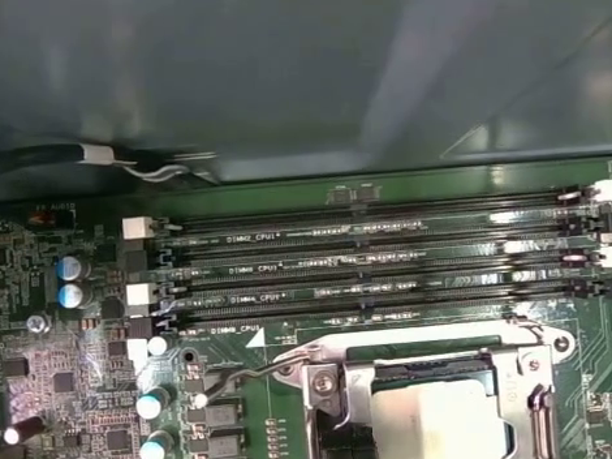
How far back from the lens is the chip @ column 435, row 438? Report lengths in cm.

16.4

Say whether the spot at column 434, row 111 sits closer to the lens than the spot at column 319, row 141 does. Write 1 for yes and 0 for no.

1

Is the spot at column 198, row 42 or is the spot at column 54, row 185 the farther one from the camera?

spot at column 54, row 185

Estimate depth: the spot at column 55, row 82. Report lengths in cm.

8.8

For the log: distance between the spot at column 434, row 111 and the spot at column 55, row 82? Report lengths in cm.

7.6

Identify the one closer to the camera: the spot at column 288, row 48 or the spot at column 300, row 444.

spot at column 288, row 48

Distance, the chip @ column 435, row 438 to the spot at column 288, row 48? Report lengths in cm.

13.5

